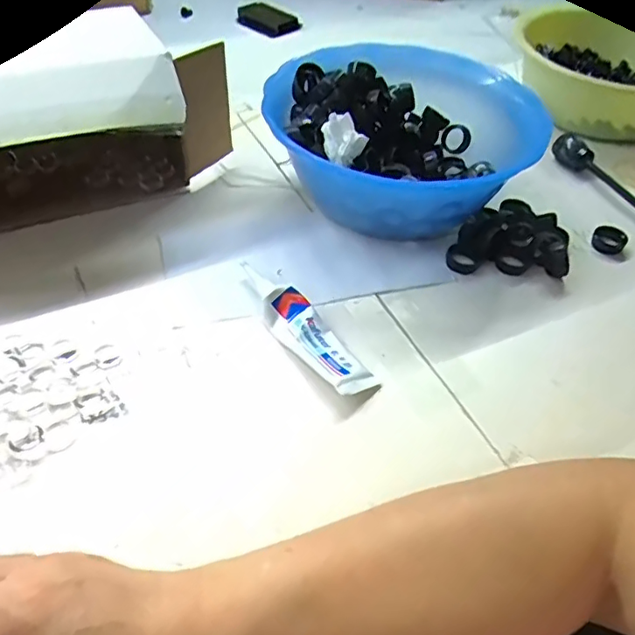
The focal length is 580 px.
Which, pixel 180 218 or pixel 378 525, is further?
pixel 180 218

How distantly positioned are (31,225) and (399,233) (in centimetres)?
32.7

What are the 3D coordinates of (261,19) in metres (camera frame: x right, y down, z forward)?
(-0.082, -0.436, 0.843)

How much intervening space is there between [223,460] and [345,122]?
286 millimetres

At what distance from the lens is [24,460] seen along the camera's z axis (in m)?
0.356

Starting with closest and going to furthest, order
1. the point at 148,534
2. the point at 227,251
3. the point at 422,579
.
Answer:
the point at 422,579 → the point at 148,534 → the point at 227,251

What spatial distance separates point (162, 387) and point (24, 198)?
0.258 m

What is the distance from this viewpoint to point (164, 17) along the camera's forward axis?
0.872 meters

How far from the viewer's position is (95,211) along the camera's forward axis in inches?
20.70

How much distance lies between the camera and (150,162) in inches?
22.17

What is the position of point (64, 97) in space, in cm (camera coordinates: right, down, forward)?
(-19.2, -16.7, 43.8)

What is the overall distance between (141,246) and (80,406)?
0.553 feet

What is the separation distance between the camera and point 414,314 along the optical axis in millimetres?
452

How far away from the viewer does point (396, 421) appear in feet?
1.289

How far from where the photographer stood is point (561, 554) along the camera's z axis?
26.3 cm

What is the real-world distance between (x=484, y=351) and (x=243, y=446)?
19.1 cm

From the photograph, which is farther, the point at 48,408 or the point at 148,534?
the point at 48,408

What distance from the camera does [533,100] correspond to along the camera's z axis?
1.677ft

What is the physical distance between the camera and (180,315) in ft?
1.469

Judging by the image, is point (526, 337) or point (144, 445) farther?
point (526, 337)

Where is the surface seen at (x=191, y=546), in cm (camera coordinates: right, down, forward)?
(-7.3, 13.3, 33.5)

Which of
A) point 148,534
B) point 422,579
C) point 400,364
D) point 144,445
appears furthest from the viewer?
point 400,364

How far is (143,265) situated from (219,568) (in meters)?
0.284
